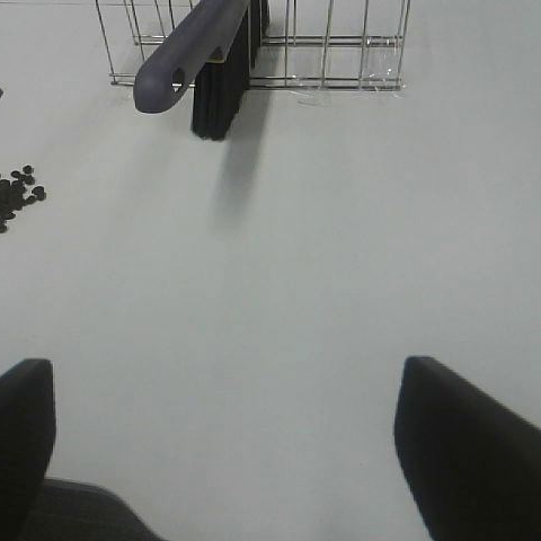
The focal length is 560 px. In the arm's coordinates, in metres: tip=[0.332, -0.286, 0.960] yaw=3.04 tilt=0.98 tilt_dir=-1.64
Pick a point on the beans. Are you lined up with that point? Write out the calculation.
Beans: pixel (2, 203)
Going straight down, the gripper lands: below the picture
Error right in the picture: about -0.194 m
Error up in the picture: about 0.273 m
Picture right, in the arm's axes = (cos(yaw), sin(yaw)) = (cos(3.04), sin(3.04)) = (-0.995, 0.101)
Picture up, in the arm's axes = (-sin(yaw), cos(yaw)) = (-0.101, -0.995)
Move = error right * picture right + error up * picture up = -0.194 * (-0.995, 0.101) + 0.273 * (-0.101, -0.995) = (0.165, -0.291) m
Target = tip + move = (0.332, -0.286) + (0.165, -0.291) = (0.497, -0.577) m
Length of the move = sqrt(0.165^2 + (-0.291)^2) = 0.335 m
Lined up (within 0.02 m)? 0.335 >= 0.02, so no
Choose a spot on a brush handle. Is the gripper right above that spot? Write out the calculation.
Brush handle: pixel (189, 51)
Going straight down, the gripper lands: below the picture
Error right in the picture: about -0.024 m
Error up in the picture: about 0.282 m
Picture right, in the arm's axes = (cos(yaw), sin(yaw)) = (cos(3.04), sin(3.04)) = (-0.995, 0.101)
Picture up, in the arm's axes = (-sin(yaw), cos(yaw)) = (-0.101, -0.995)
Move = error right * picture right + error up * picture up = -0.024 * (-0.995, 0.101) + 0.282 * (-0.101, -0.995) = (-0.005, -0.283) m
Target = tip + move = (0.332, -0.286) + (-0.005, -0.283) = (0.327, -0.569) m
Length of the move = sqrt((-0.005)^2 + (-0.283)^2) = 0.283 m
Lined up (within 0.02 m)? 0.283 >= 0.02, so no
